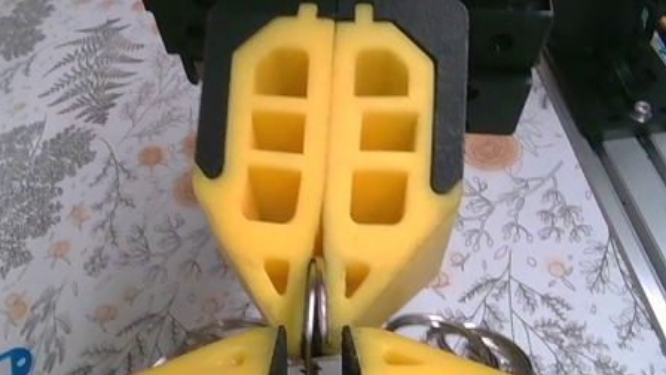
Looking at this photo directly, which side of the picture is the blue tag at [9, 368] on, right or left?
left
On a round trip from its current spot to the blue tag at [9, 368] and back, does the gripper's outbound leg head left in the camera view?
yes
